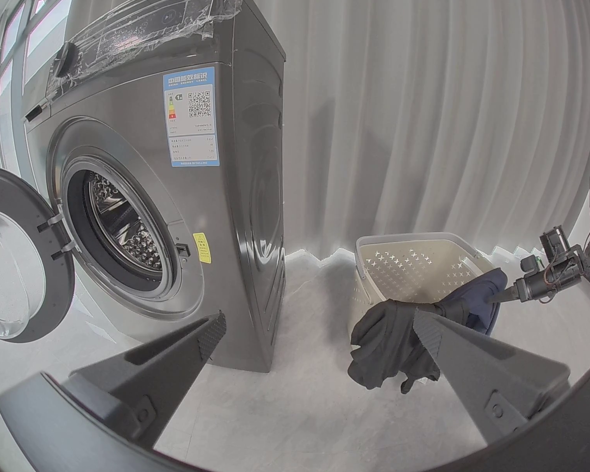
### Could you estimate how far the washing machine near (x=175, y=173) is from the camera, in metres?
0.23 metres

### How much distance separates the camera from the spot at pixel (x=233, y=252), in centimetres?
28 centimetres

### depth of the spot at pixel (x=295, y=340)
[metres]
0.65 metres

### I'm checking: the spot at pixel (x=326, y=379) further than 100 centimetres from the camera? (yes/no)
no

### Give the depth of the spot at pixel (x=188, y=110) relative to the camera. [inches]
7 inches

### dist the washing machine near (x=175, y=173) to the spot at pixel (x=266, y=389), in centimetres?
60 centimetres

